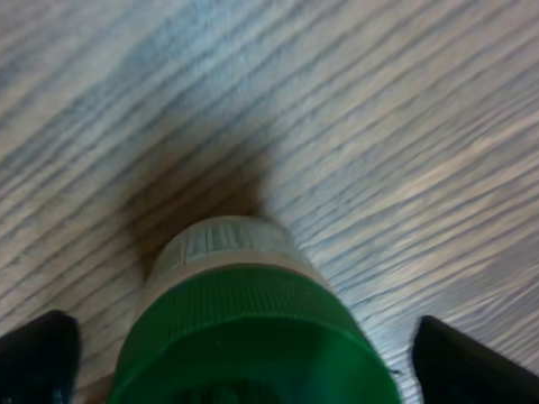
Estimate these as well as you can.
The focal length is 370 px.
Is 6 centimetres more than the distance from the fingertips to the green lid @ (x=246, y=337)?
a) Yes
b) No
a)
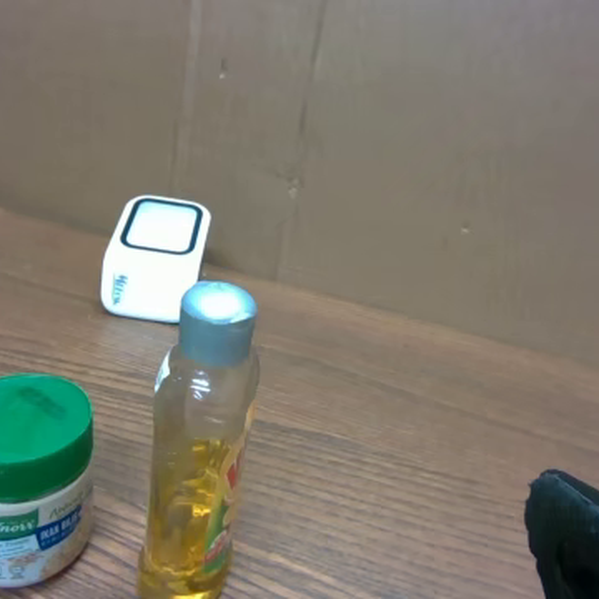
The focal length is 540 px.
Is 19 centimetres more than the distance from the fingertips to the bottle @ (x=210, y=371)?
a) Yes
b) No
a)
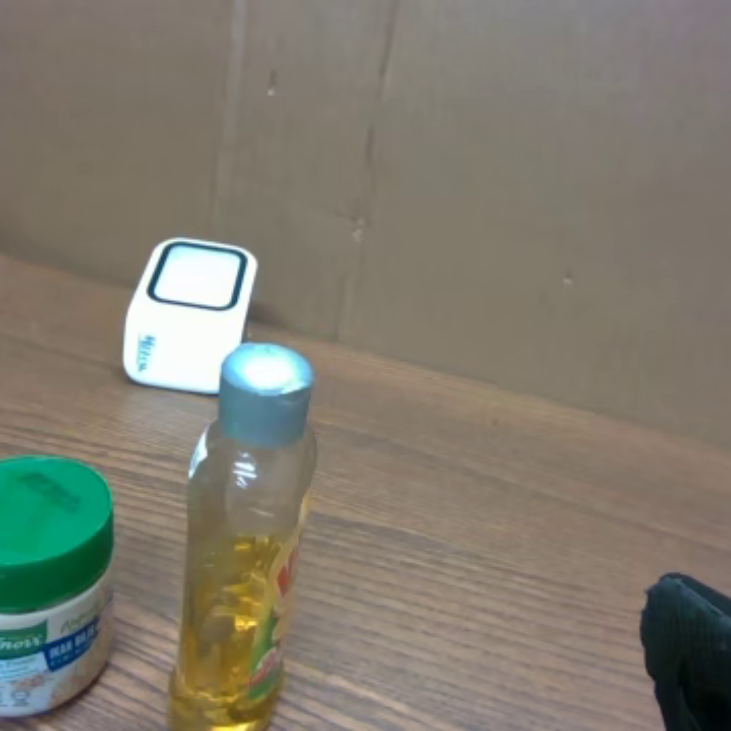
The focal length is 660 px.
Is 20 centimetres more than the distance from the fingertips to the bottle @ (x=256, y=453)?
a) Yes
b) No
a)
